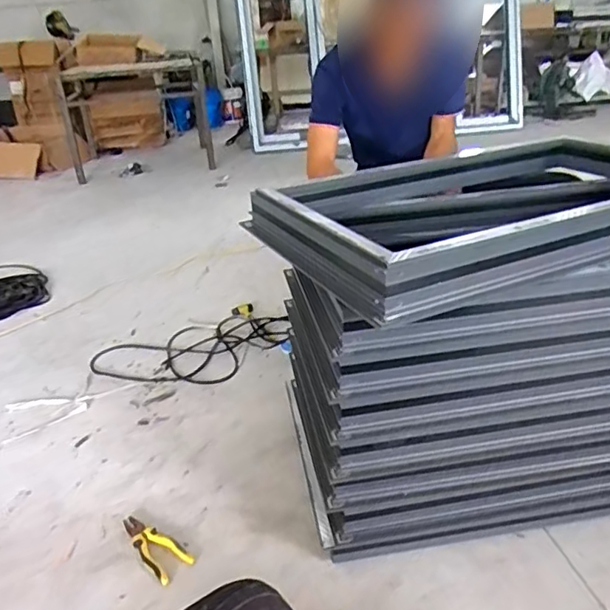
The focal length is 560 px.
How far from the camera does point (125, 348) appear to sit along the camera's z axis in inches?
71.57

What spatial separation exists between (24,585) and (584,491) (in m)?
1.088

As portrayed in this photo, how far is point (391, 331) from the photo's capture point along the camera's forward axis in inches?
33.82

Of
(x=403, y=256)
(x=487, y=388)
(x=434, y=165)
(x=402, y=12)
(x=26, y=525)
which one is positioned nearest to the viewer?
(x=403, y=256)

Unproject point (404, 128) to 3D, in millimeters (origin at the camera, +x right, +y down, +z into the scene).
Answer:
(291, -519, 1655)

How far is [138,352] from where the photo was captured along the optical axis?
1.793m

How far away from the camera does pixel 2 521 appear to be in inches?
47.66

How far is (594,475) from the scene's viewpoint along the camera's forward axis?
108.1cm

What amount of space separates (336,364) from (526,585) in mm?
571

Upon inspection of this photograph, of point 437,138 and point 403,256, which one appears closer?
point 403,256

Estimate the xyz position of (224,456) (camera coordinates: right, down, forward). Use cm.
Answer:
(-19.5, 36.7, 136.4)

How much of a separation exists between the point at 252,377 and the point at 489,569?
33.67 inches

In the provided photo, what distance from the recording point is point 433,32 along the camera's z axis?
1.563 m

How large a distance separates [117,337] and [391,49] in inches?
48.61

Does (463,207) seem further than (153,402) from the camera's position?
No

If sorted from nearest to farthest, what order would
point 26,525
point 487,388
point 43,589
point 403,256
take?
point 403,256
point 487,388
point 43,589
point 26,525

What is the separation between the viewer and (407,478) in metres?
1.000

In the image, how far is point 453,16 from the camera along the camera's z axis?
60.71 inches

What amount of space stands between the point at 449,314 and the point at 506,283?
9.9 centimetres

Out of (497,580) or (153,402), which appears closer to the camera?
(497,580)

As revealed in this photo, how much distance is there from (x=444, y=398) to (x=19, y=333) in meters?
1.504

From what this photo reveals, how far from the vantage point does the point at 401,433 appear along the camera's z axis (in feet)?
3.124

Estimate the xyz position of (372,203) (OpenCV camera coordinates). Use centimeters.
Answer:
(15.0, -22.6, 125.4)
